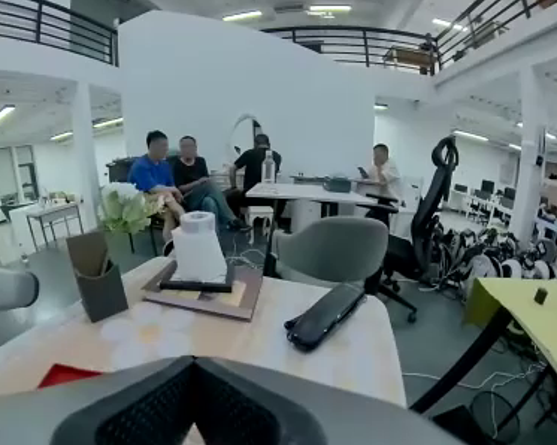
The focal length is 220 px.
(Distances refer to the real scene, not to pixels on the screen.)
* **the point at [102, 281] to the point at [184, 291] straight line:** 17 centimetres
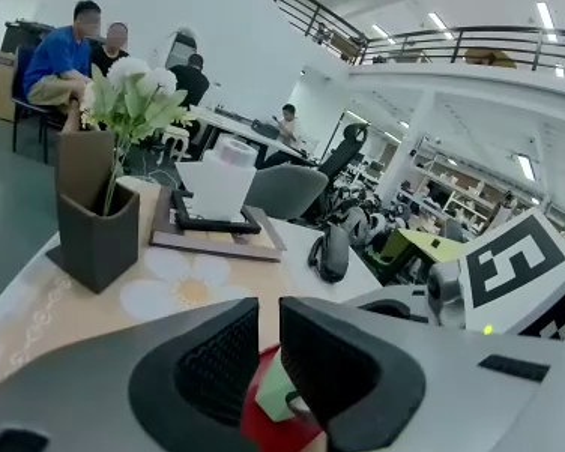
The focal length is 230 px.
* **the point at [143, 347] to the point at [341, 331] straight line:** 7 centimetres
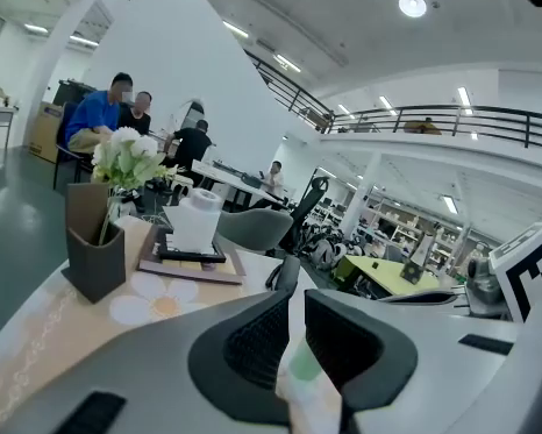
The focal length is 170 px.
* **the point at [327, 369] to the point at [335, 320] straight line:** 4 centimetres
